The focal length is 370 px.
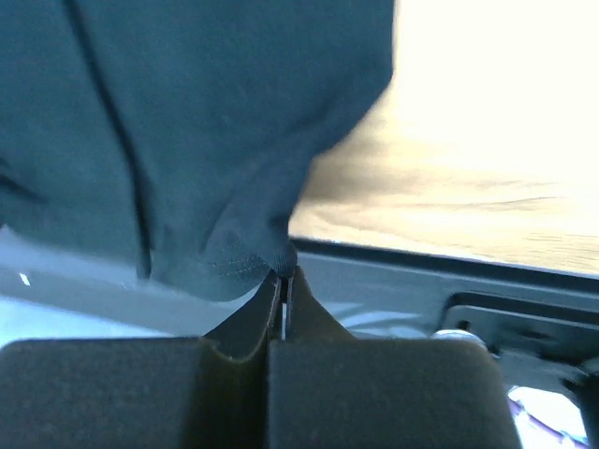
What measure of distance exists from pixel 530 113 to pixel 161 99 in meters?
0.144

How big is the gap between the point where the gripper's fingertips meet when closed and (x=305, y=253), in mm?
55

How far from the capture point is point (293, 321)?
0.090 m

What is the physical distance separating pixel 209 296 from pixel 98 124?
12.2cm

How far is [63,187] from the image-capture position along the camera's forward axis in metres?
0.210

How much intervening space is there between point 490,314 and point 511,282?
2.0cm

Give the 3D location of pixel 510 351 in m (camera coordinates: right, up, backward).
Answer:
(0.116, -0.069, -0.202)

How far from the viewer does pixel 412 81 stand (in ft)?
0.422

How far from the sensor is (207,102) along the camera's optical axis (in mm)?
152

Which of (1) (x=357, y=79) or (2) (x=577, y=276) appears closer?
(1) (x=357, y=79)

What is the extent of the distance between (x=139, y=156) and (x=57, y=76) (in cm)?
4.7

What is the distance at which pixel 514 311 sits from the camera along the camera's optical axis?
0.609 feet

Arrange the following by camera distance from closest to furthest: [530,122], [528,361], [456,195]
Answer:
1. [530,122]
2. [456,195]
3. [528,361]

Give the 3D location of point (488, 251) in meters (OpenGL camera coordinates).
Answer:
(0.086, -0.011, -0.170)

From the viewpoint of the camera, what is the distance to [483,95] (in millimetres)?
126

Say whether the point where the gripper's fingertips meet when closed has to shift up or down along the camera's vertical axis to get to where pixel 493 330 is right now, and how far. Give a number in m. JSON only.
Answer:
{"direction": "down", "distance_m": 0.036}

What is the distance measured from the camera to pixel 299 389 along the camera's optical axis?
0.101 ft

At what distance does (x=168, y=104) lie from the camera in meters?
0.158

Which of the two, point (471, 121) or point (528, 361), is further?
point (528, 361)

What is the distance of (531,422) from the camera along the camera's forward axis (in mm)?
255

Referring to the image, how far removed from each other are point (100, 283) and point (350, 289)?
0.632 feet

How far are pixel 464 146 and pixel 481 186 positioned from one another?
0.067ft

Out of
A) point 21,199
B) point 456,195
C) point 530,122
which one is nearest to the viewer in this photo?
point 530,122

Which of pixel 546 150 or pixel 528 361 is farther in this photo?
pixel 528 361

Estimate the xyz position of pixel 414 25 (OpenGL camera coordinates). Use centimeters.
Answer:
(3.6, 6.5, -11.7)

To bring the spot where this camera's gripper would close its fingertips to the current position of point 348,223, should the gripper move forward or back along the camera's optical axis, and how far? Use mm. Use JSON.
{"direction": "forward", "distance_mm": 31}

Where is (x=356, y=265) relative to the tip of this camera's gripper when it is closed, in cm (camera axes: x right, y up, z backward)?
(3.5, -0.1, -5.0)
